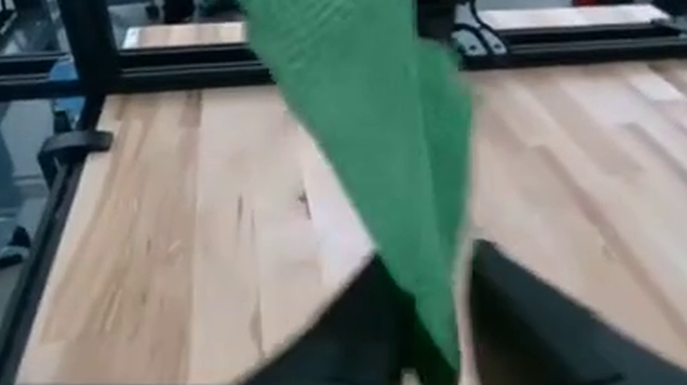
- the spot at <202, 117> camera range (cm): 59.9
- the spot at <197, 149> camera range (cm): 55.0
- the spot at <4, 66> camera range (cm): 64.2
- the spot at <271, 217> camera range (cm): 47.4
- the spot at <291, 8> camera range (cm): 8.0
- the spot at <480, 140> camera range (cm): 56.2
